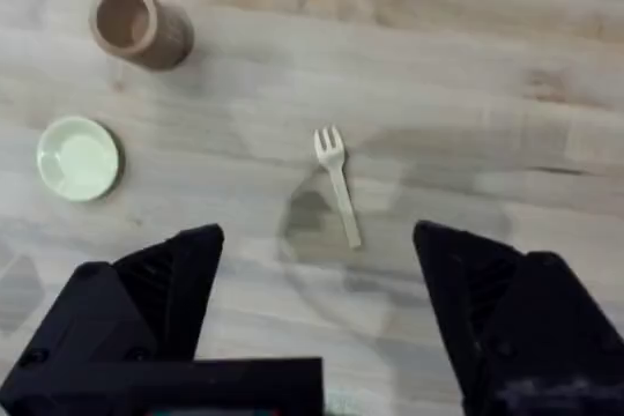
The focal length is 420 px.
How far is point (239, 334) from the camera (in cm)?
41.0
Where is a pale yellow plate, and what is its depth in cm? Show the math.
Position in the image: (76, 149)
Endpoints: (78, 117), (78, 200)
Apparent span = 200 - 117 = 83 px
Physical span ~ 7.8 cm
Distance from the camera = focal length * physical span / apparent span = 420 * 7.8 / 83 = 39.5 cm
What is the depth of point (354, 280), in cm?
39.5
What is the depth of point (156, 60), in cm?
36.4
